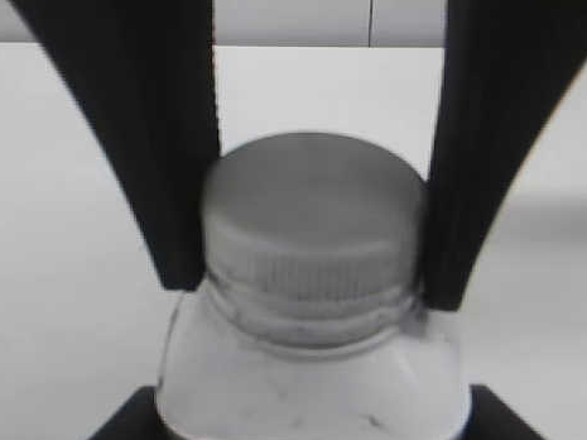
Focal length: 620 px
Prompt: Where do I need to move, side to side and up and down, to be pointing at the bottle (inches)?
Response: Right by 0.0 inches, up by 0.7 inches.

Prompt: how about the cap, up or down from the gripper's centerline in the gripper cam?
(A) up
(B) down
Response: A

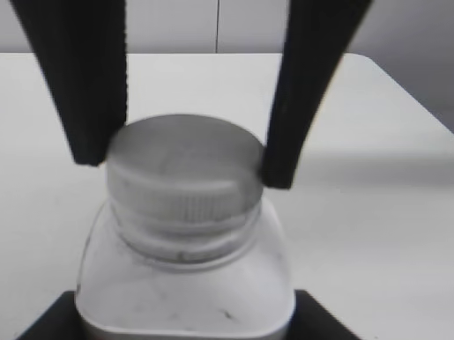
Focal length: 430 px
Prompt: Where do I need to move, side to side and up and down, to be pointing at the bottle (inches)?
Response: Right by 0.0 inches, up by 0.7 inches.

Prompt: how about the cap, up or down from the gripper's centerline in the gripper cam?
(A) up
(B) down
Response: A

